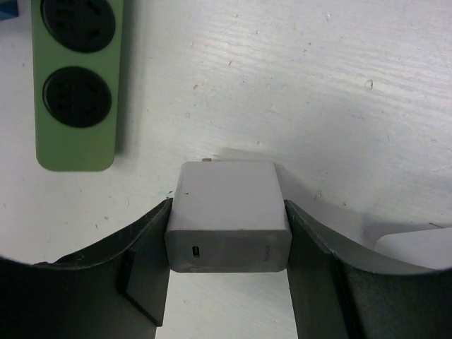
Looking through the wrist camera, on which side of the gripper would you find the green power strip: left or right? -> left
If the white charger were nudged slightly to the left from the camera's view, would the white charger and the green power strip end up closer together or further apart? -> closer together
